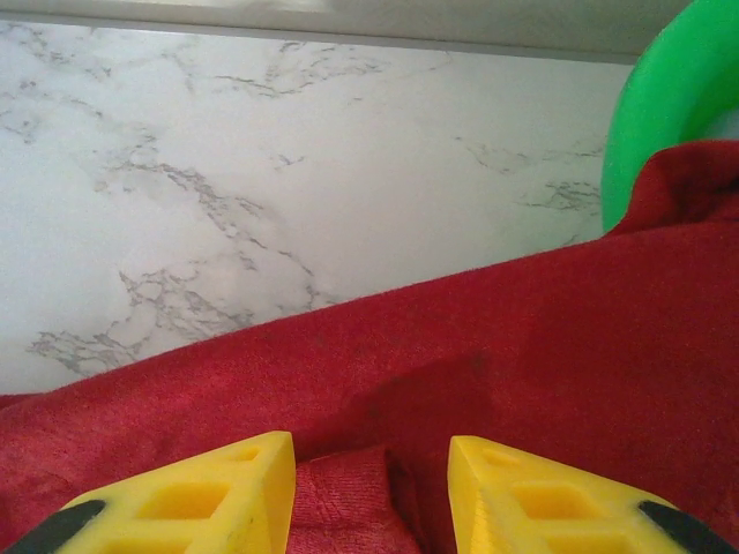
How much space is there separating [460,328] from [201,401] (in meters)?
0.074

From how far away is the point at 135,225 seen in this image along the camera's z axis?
221mm

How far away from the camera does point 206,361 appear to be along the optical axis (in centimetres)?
12.5

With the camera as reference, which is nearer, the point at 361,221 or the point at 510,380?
the point at 510,380

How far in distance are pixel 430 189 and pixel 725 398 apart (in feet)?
0.471

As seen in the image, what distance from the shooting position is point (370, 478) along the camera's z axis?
0.100 metres

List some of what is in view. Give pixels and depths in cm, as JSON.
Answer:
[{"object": "green basket", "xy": [670, 91], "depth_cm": 11.3}, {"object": "table", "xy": [289, 140], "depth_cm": 22.2}]

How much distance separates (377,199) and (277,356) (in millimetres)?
116

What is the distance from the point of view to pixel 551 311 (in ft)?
0.335

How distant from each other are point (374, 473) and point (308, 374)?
2.9cm

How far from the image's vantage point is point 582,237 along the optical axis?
205 mm

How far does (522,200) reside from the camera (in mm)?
210

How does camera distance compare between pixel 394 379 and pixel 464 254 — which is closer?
pixel 394 379

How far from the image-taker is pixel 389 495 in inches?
3.89

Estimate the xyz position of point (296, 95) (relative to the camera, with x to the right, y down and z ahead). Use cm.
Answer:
(-3.6, -9.2, 22.4)

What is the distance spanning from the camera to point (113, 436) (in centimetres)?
13.5

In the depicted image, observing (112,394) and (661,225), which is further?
(112,394)

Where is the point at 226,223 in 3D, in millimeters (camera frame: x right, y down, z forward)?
(-69, -28, 218)
